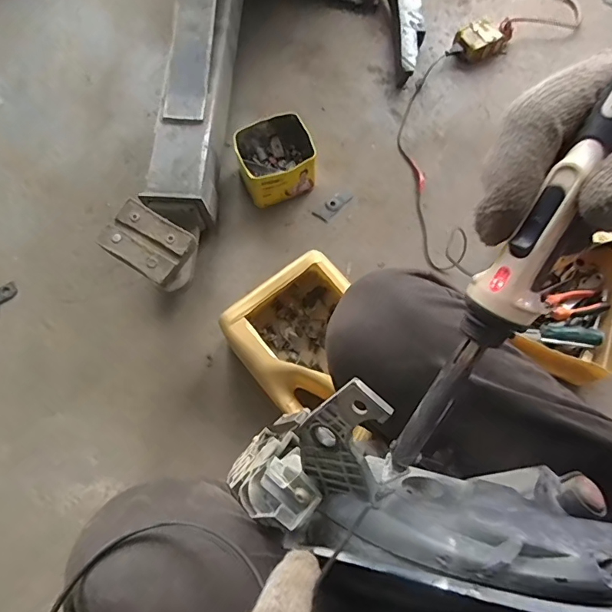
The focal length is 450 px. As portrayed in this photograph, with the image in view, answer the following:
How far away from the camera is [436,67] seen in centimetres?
97.3

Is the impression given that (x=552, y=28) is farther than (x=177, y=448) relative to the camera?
Yes

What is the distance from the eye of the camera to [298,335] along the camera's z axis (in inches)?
30.05

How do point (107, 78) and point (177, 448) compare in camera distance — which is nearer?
point (177, 448)

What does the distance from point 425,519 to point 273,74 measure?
97.5 centimetres

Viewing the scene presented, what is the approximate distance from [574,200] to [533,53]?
1068 mm

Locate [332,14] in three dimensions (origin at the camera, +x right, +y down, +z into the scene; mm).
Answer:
(62, -673, 1029)

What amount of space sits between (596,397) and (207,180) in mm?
764

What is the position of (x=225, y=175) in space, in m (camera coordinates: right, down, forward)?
(-0.158, -0.256, 0.878)

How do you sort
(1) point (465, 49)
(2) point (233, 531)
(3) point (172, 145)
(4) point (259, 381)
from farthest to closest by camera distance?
1. (1) point (465, 49)
2. (3) point (172, 145)
3. (4) point (259, 381)
4. (2) point (233, 531)

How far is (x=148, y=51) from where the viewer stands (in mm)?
967

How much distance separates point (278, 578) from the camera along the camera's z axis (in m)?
0.207

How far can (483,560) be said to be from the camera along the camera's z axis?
0.658 ft

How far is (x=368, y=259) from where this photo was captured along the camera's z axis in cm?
81.6

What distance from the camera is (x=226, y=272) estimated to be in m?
0.793

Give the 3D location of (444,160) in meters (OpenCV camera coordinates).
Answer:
(0.279, -0.293, 0.900)

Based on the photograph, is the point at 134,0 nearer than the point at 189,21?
No

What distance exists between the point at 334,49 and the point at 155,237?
26.32 inches

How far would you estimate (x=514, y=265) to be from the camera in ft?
0.592

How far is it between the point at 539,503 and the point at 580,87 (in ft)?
0.626

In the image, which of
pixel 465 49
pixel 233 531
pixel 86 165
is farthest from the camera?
pixel 465 49

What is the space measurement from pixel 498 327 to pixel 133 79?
1.001 meters

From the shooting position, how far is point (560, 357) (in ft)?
2.294
